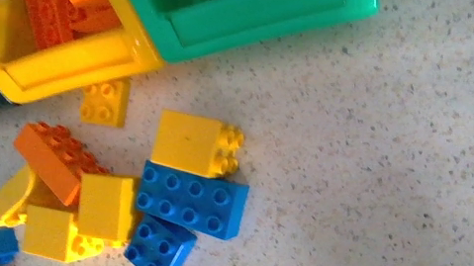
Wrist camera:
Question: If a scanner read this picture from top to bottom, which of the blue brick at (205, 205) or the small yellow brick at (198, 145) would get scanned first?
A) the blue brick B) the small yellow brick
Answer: B

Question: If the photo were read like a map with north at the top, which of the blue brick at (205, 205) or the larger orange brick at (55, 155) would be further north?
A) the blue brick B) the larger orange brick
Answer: B

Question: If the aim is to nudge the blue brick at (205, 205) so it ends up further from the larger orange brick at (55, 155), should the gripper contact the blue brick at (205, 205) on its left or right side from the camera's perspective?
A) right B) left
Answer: B

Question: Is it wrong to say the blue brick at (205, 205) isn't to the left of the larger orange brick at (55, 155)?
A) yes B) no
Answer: B

